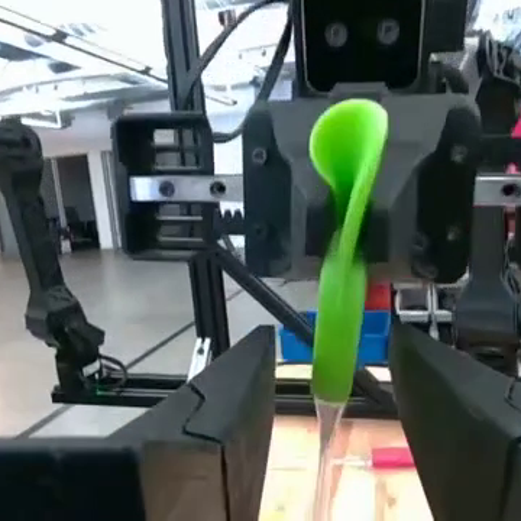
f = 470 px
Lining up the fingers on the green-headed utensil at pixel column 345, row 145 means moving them 0.1 inches right and 1.7 inches up.
